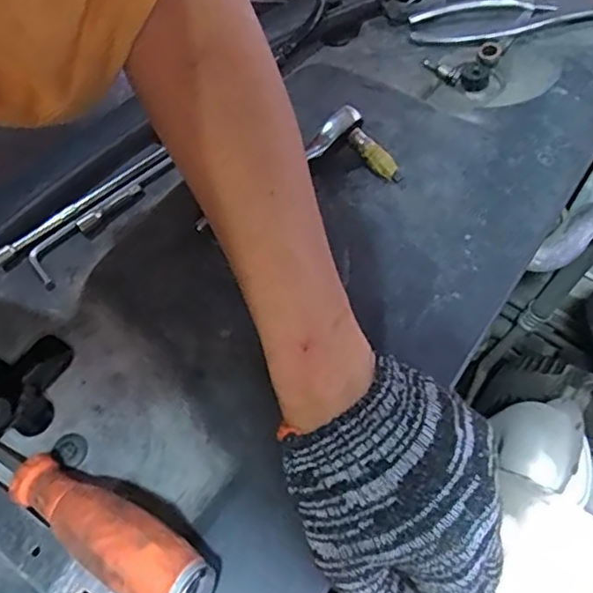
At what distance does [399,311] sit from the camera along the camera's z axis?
1.110 ft

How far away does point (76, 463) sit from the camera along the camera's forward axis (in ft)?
1.073

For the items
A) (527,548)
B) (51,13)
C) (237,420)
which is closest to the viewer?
(51,13)

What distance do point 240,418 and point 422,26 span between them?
13.85 inches

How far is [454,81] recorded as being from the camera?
1.463ft

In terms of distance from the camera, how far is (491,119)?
0.397 m

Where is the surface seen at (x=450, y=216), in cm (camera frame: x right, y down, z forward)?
(9.4, -5.0, 36.1)

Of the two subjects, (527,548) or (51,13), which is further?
(527,548)

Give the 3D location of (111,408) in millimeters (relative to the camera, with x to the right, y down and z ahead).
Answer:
(-104, 62, 340)

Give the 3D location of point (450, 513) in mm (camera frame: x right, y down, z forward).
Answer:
(60, 84, 242)

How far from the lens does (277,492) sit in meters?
0.294

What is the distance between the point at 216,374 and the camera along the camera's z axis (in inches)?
12.73

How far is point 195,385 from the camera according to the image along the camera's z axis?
32.3 centimetres

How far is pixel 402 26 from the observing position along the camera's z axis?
0.475 meters

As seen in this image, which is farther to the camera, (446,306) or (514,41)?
(514,41)

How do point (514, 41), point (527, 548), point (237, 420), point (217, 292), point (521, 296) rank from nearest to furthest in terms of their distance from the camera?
point (237, 420) → point (217, 292) → point (527, 548) → point (514, 41) → point (521, 296)

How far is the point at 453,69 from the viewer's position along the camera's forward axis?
0.440 meters

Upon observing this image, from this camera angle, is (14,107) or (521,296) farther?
(521,296)

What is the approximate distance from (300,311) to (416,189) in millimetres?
147

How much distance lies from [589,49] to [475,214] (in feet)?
0.580

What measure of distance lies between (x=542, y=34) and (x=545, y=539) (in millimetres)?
357

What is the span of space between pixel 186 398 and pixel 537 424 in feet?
0.949

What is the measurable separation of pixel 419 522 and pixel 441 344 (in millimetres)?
113
